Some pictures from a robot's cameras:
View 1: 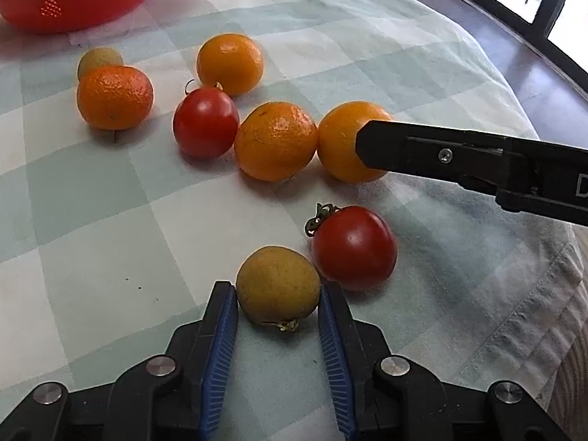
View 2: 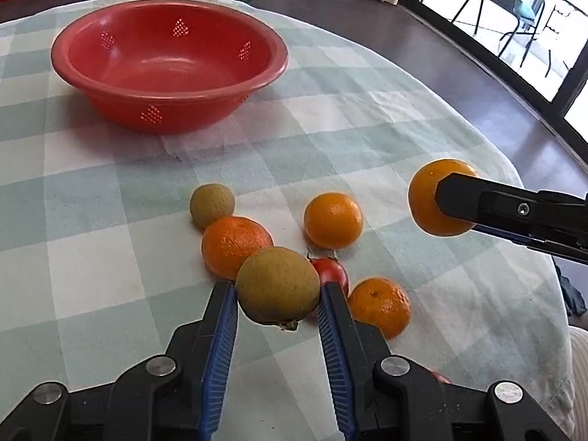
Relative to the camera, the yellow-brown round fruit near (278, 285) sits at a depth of 11.5 centimetres.
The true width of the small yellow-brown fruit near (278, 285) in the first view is 2.7 centimetres.
